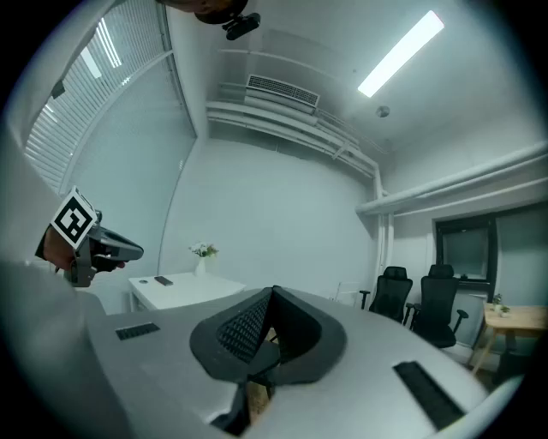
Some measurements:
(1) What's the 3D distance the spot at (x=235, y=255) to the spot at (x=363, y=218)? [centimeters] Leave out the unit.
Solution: 239.3
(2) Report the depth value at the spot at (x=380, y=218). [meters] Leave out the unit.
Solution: 1.944
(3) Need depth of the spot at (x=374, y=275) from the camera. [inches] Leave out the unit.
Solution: 70.5
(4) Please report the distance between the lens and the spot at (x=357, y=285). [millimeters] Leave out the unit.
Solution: 1483
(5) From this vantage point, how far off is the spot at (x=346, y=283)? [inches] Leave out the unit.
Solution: 56.8
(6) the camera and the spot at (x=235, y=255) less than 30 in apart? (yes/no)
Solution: no
